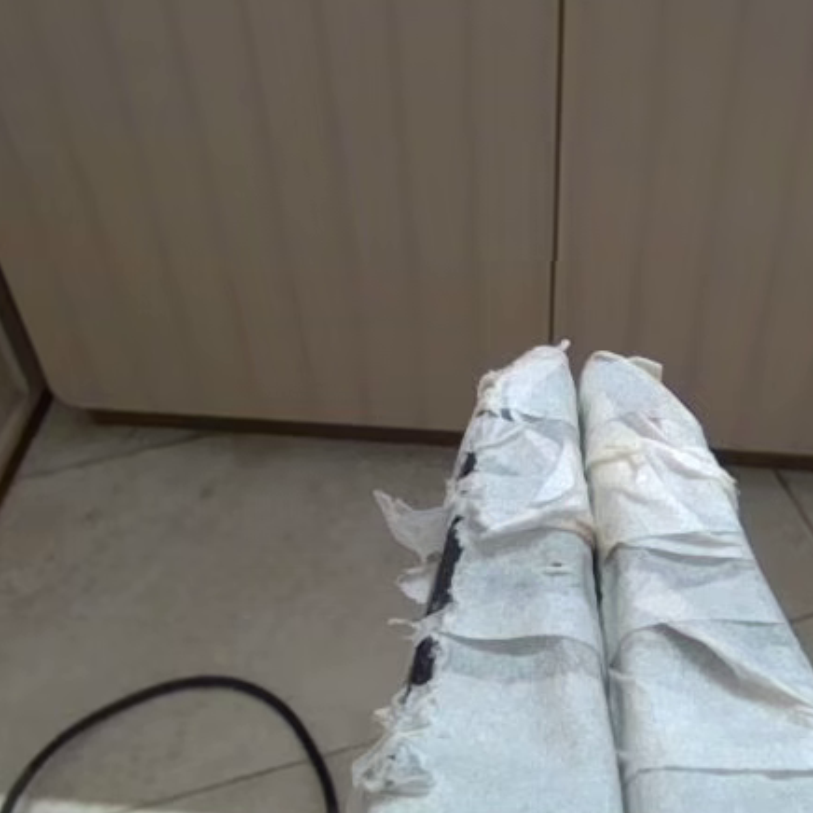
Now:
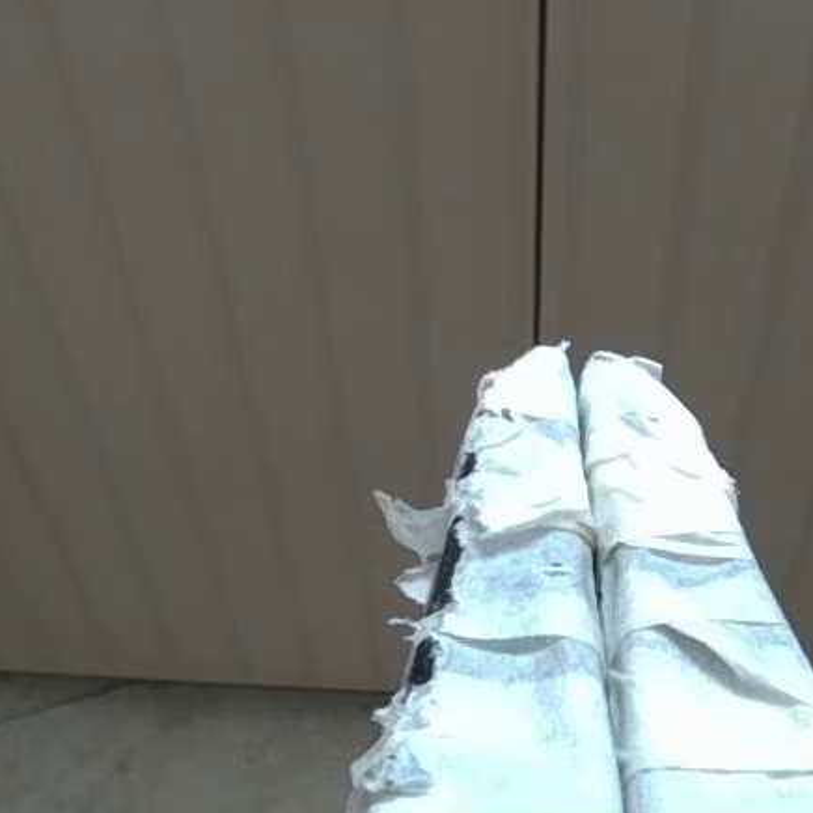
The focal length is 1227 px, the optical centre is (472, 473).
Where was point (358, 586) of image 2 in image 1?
[410, 317]
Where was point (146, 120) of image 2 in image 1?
out of view
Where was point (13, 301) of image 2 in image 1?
[154, 34]
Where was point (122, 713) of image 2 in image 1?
[205, 455]
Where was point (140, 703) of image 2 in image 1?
[221, 448]
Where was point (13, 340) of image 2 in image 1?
[150, 71]
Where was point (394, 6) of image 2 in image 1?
out of view
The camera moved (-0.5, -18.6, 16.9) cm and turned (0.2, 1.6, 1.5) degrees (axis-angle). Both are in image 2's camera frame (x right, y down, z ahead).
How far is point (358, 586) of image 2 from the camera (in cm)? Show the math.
Same point in image 1: (410, 317)
Lens distortion: small
Without the rotation = (410, 317) rotated by (-0.2, -1.6, -1.5) degrees = (372, 323)
Parallax in y = 323 - 586 = -263 px
Pixels from centre = 323 - 473 = -150 px
Depth = (focal length · move down - pixels from centre · move ahead) / parallax = (1227 · (-18.6) - (-150) · 16.9) / (-263) = (-22822.2 - (-2535)) / (-263) = -20287.2 / (-263) = 77.1 cm
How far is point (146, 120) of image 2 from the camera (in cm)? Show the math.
Same point in image 1: out of view, so can't triangulate
Depth ≈ 51.4 cm
